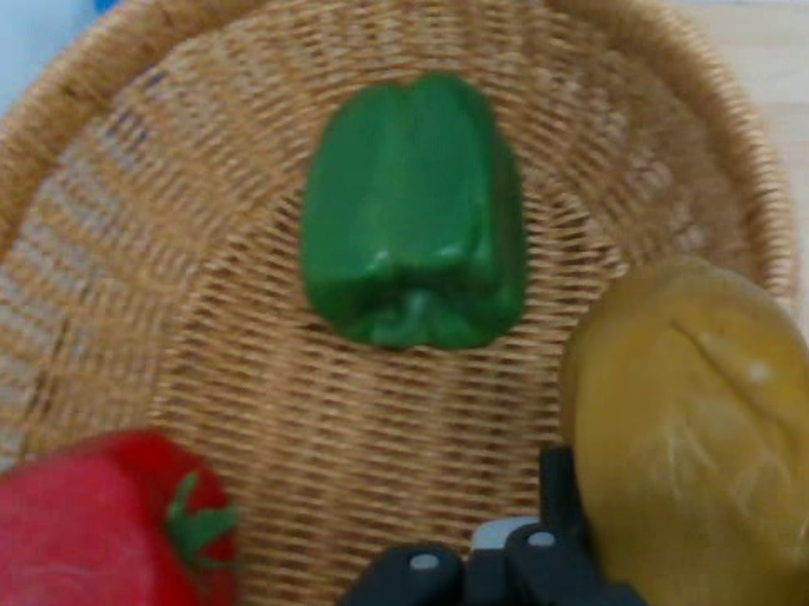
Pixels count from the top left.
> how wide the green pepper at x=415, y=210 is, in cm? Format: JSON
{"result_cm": 7.1}
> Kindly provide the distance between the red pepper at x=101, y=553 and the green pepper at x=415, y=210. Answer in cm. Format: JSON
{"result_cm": 13.2}
